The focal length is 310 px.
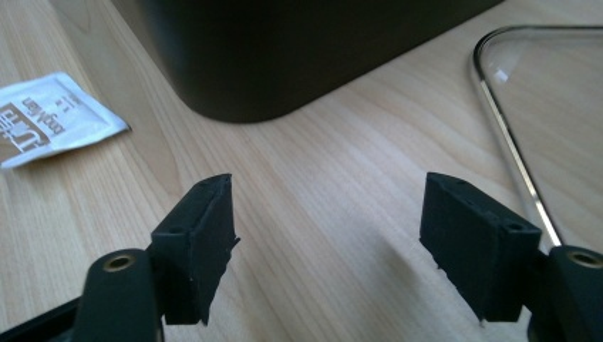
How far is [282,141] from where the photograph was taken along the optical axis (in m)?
0.143

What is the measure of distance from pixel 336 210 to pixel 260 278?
0.128ft

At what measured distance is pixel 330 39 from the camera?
0.132 m

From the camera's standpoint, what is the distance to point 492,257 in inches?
2.50

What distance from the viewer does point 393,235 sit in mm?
118

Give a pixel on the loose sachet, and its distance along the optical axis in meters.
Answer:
(49, 118), 0.146 meters

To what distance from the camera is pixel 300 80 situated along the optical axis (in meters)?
0.139

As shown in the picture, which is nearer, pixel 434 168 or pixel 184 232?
pixel 184 232

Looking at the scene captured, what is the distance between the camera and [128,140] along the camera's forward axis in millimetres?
145

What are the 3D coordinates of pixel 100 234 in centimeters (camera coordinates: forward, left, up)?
(12.0, 7.8, -2.5)

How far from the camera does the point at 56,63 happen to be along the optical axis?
17.7 cm

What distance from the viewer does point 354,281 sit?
0.359 feet

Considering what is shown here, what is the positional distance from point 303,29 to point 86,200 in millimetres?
113

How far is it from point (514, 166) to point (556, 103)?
0.167ft

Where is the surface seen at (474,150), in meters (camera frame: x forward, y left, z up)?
(0.139, -0.079, 0.009)

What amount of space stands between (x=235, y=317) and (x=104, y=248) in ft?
0.190

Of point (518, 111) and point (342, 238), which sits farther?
point (518, 111)

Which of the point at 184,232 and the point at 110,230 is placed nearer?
the point at 184,232
